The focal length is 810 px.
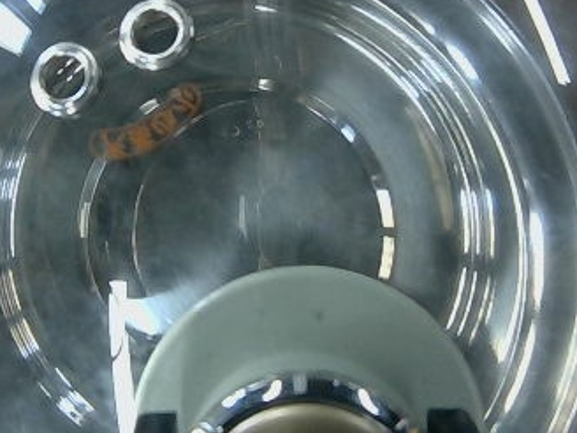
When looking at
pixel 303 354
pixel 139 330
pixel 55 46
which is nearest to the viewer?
pixel 303 354

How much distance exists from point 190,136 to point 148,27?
3.9 cm

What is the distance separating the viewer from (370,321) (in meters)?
0.16

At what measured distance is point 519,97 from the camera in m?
0.22

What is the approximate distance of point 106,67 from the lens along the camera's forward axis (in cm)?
21.8

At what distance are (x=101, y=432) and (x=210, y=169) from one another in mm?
81

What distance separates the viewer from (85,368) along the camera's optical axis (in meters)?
0.24

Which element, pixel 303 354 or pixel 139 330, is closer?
pixel 303 354

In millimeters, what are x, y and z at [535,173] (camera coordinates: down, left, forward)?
(-12, -67, 224)

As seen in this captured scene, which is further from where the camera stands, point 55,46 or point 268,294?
point 55,46

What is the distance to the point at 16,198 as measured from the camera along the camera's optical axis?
226 mm

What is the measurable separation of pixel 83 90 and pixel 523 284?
13.4 centimetres

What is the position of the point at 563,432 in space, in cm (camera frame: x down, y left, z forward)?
(6.0, -7.7, 23.7)

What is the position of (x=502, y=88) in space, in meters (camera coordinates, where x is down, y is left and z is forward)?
(-0.034, -0.057, 0.218)

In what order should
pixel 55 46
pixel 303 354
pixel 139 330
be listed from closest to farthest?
pixel 303 354, pixel 55 46, pixel 139 330

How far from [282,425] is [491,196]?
0.393ft

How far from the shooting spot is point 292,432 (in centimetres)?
13.5

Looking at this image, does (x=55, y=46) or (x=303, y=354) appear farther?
(x=55, y=46)

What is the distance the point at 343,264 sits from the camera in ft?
0.81

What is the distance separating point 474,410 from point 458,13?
0.10 meters

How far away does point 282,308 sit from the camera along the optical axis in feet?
0.53

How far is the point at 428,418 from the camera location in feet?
0.48
